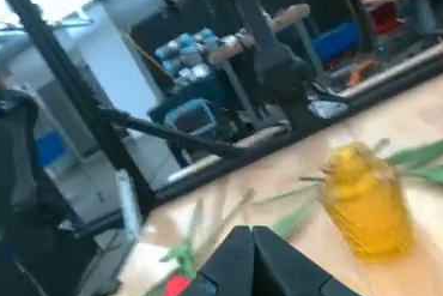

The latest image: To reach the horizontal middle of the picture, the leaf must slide left.
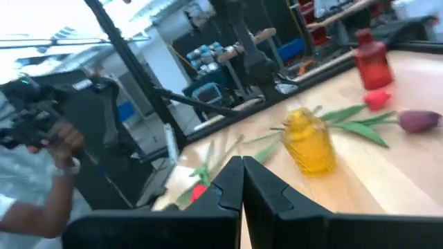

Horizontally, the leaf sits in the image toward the right.
